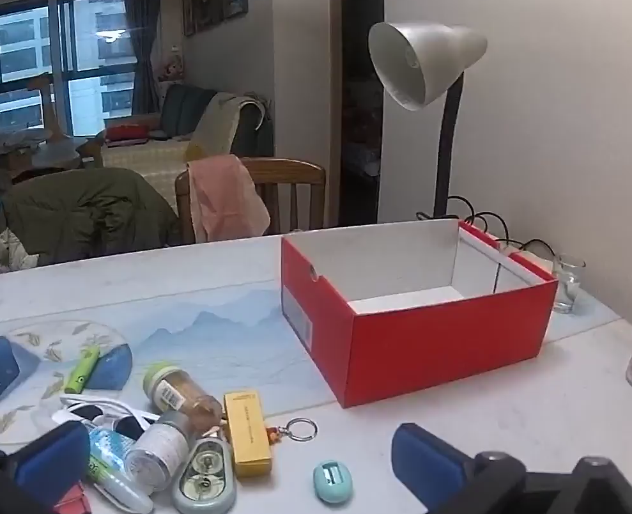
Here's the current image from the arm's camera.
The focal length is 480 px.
depth of pixel (337, 413)
Tell me briefly.

The depth is 18.4 inches.

Work out how far pixel (193, 137) is from the camera's viewpoint. Tell me briefly.

112.9 inches.

How much farther than pixel (462, 304) is pixel (301, 362) from the camera? Tell me briefly.

The gap is 3.0 inches.

Which is closest to the camera between pixel (565, 351) and pixel (546, 210)? Tell me briefly.

That's pixel (565, 351).

how far is it pixel (546, 210) to pixel (462, 304)
Tell me briefly.

approx 22.9 inches

How far away from the viewer does pixel (366, 484) sit? Tell me briefly.

14.9 inches, roughly.

Find the distance between pixel (366, 484) and pixel (301, 362). Tell me briefly.

~7.6 inches

